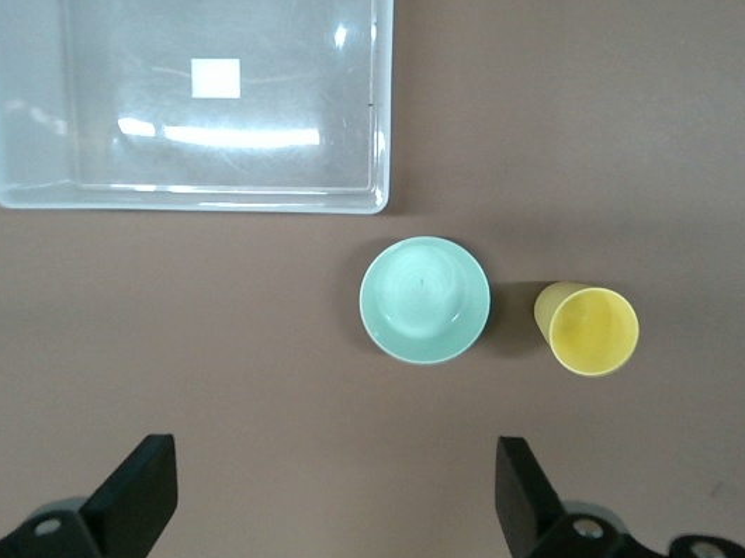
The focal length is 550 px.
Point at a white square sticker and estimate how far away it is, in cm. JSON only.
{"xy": [214, 75], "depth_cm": 51.4}
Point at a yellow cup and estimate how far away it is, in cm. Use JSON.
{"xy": [588, 323], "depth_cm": 52.2}
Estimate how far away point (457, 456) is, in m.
0.573
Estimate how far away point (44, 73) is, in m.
0.490
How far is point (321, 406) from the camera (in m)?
0.567
